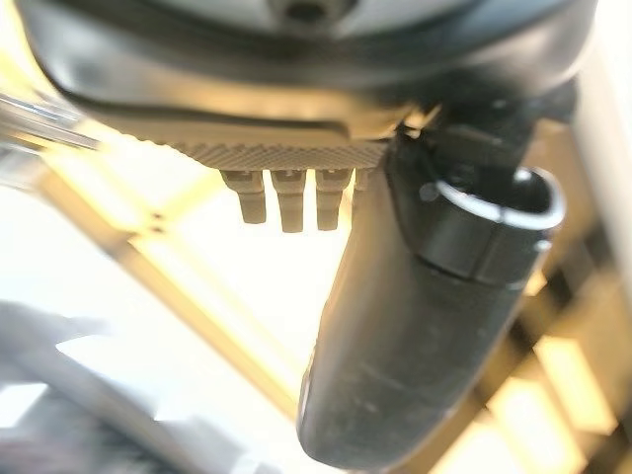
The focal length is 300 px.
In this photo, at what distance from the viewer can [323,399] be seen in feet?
0.26

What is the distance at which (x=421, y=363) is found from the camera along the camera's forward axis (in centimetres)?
6.2

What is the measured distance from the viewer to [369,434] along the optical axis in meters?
0.07

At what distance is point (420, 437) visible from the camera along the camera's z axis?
0.244 feet

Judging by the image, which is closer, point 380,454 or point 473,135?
point 473,135

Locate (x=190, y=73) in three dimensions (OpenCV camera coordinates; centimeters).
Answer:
(-2.1, -2.6, 4.4)

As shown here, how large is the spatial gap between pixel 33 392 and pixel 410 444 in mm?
283

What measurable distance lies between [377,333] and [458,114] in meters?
0.04

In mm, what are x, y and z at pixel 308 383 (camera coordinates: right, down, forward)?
(-6, 40, 89)

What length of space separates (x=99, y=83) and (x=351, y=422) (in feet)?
0.28

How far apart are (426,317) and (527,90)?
0.04 metres

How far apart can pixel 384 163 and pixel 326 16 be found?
0.083ft

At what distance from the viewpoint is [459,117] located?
1.91 inches

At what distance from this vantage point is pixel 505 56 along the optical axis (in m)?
0.04

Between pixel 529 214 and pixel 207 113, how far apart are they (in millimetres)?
57

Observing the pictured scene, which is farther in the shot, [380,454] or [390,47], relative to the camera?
[380,454]

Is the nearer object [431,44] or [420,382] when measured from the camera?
[431,44]

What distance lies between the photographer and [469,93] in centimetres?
4.7

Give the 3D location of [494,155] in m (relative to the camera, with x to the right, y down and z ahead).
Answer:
(0.027, -0.015, 0.049)

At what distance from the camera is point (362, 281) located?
63 millimetres

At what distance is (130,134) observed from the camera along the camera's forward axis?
0.195 ft
